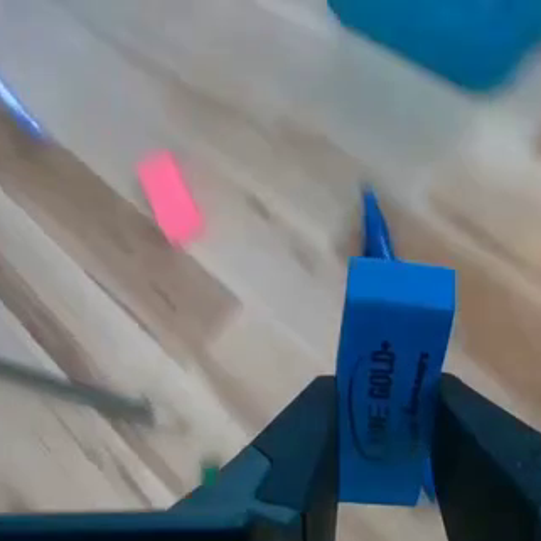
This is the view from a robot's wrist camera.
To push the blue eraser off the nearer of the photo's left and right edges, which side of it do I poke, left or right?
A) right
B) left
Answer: B) left
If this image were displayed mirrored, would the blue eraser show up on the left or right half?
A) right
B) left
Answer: B) left
